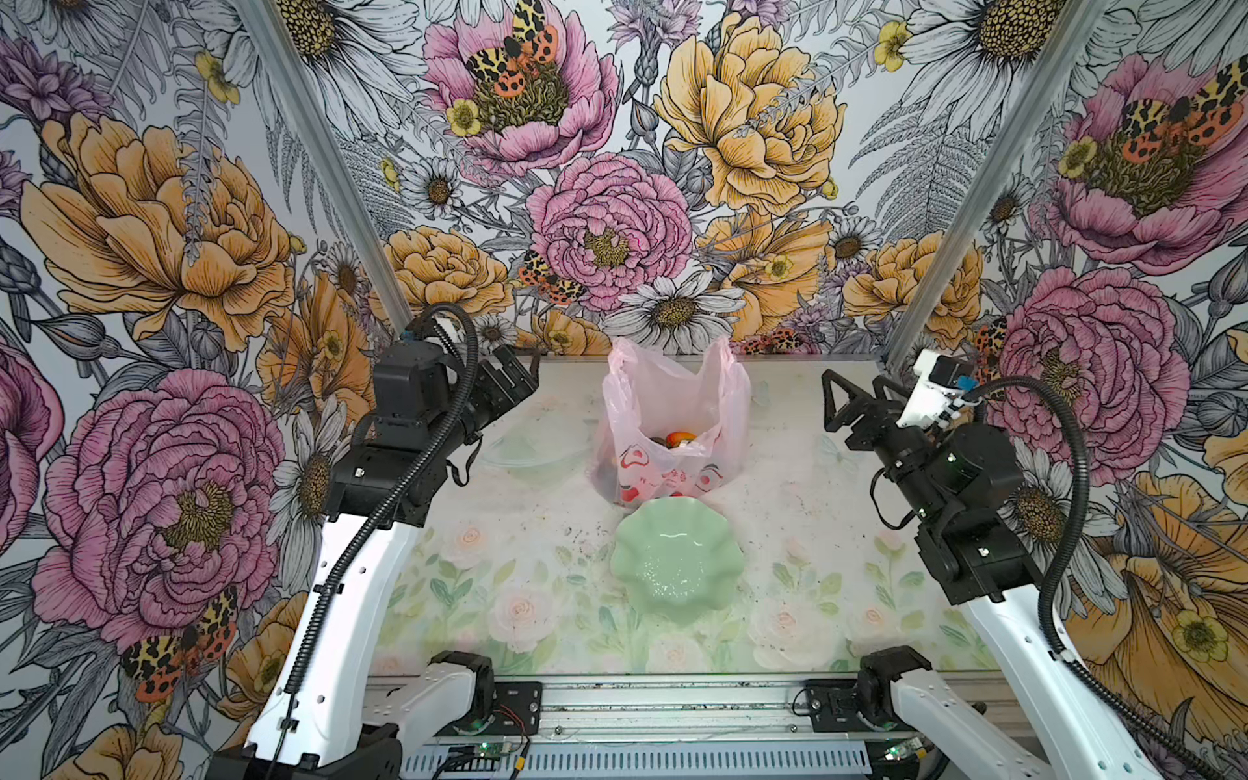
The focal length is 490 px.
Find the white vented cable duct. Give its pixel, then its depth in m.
(416, 758), 0.714 m
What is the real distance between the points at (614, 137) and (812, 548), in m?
0.84
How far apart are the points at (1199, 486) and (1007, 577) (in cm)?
35.9
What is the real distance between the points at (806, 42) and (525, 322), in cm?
78.0
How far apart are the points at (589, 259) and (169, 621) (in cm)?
87.9
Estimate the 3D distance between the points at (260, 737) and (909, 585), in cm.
92.6
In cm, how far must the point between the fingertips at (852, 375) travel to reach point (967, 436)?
19.5
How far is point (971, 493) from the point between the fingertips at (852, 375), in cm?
22.5
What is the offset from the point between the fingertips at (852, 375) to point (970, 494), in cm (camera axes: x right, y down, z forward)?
3.4, 12.6, -18.4
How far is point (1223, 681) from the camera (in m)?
0.57
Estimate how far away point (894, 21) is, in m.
0.77
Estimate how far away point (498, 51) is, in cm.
79.1
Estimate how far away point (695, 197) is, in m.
0.97
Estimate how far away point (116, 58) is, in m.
0.54
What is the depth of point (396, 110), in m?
0.85
